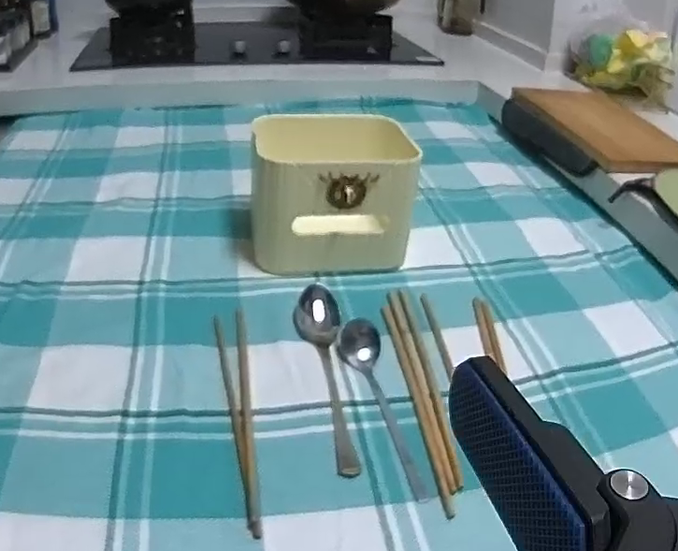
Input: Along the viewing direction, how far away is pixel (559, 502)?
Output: 0.080 m.
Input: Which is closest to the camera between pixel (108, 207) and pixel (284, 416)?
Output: Pixel (284, 416).
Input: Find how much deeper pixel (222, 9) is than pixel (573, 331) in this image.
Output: 0.836 m.
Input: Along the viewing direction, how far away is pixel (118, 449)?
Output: 0.377 m.
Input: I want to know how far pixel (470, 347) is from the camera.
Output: 0.515 m.
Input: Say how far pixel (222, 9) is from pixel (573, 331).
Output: 1.240 m.
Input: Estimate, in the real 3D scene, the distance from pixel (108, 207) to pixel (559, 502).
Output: 0.663 m.
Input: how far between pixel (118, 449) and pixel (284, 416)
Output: 0.125 m.
